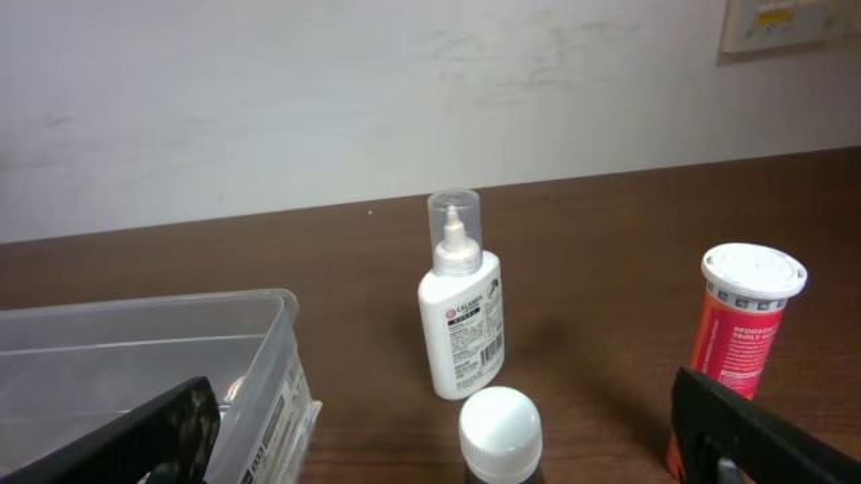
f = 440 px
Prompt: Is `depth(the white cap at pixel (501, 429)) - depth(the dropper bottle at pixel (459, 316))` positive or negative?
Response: negative

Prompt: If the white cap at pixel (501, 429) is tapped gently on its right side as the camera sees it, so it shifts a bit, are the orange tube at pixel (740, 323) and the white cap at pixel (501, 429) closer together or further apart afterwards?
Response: further apart

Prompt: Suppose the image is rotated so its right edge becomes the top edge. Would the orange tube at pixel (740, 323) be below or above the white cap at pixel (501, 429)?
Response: above

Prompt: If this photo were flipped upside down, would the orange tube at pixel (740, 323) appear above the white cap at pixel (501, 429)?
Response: no

